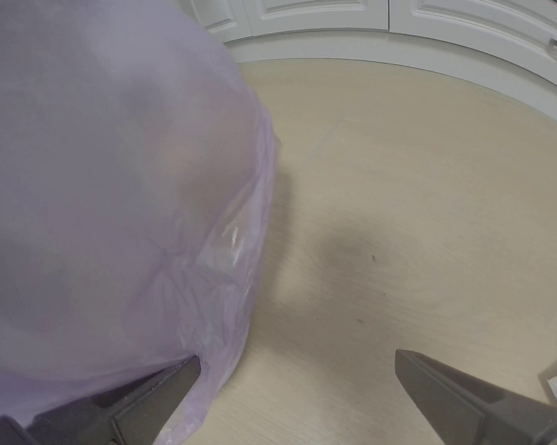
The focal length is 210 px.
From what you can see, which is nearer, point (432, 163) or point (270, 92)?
point (432, 163)

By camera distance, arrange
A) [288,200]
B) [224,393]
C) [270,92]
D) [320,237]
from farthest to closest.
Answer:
[270,92] → [288,200] → [320,237] → [224,393]

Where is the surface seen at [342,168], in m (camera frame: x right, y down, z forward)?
(0.078, -0.068, 0.256)

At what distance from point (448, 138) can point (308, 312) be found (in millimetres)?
304

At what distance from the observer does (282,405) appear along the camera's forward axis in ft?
0.427

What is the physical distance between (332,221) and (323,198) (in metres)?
0.034

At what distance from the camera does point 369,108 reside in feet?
1.061

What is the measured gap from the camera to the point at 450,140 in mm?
242

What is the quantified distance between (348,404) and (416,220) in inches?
7.05

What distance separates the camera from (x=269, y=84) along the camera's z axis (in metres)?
0.484

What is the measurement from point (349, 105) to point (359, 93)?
54mm

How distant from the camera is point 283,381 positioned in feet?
0.462

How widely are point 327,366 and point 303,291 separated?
0.220 ft

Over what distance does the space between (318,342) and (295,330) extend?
2.2 centimetres

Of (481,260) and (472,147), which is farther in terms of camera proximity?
(472,147)

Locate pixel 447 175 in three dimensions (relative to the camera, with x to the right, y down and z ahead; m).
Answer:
(0.199, -0.061, 0.210)

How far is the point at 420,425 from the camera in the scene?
0.093 metres

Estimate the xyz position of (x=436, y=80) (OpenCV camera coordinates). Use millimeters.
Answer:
(337, -325, 354)

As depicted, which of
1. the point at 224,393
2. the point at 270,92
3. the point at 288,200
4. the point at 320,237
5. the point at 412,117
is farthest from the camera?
the point at 270,92

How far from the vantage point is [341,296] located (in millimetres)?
170

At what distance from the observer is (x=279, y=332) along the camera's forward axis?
165 mm

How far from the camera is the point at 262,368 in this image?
5.95 inches
